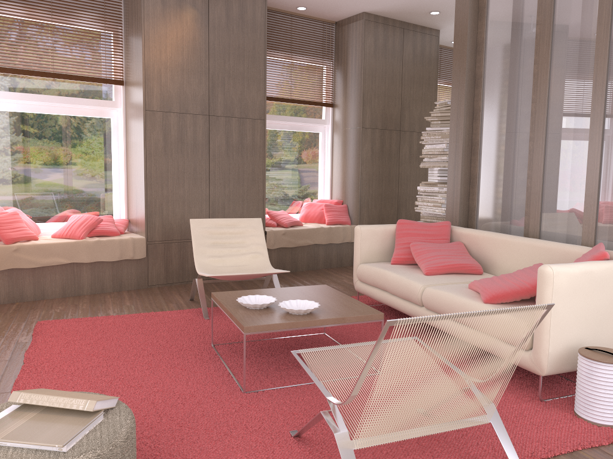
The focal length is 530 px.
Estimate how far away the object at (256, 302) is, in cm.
324.2
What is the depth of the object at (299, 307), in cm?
313.3
